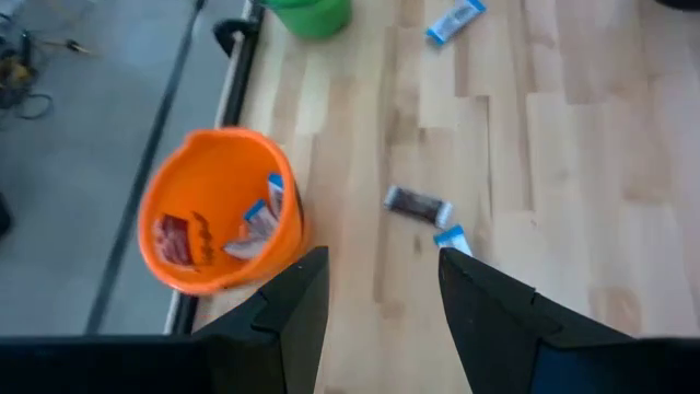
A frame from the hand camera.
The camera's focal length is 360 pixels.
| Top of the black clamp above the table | 39 millimeters |
